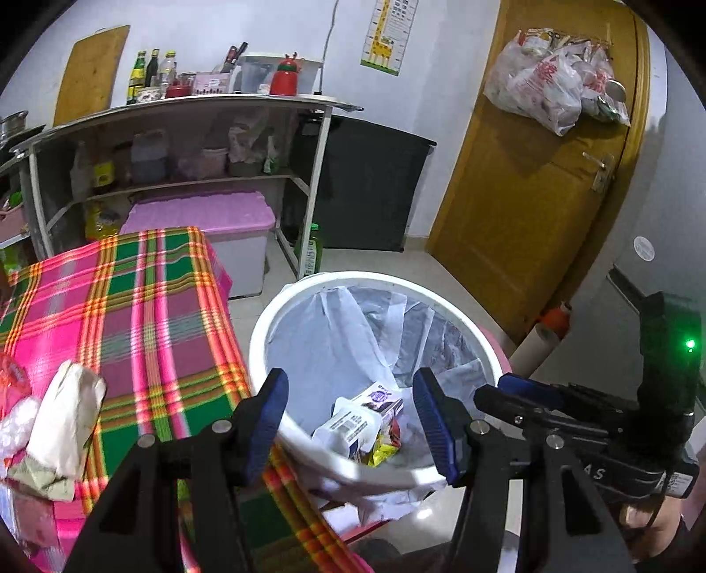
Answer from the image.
Depth estimate for the point at (349, 426), please. Spell it out. -> Twenty-seven centimetres
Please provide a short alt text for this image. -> Black gripper fingers are seen in front of a lined waste bin in a cluttered domestic room.
Is the white bin at (283, 309) or the purple-printed carton at (382, 397) the nearer one? -> The white bin
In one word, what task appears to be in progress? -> Cleaning
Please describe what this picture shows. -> The picture shows two dark gripper devices in a household room, positioned near a table with a plaid cloth and a round white bin holding some discarded packaging.
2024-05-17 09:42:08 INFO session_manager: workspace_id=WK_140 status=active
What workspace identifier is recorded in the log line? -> The recorded workspace identifier is WK_140.
